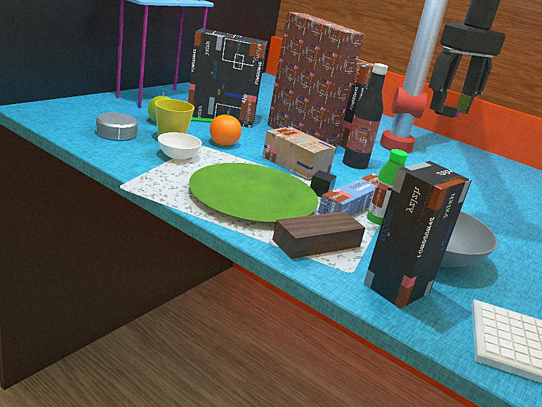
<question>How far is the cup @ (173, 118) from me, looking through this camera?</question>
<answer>44.0 inches</answer>
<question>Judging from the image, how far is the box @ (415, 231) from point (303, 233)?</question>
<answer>7.2 inches</answer>
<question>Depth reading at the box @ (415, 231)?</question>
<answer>28.0 inches</answer>
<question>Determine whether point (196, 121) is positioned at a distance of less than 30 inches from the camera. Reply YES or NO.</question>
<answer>NO</answer>
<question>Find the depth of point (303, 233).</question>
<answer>32.4 inches</answer>
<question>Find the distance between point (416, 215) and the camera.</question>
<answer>27.8 inches</answer>
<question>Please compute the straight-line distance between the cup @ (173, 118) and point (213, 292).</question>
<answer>43.6 inches</answer>
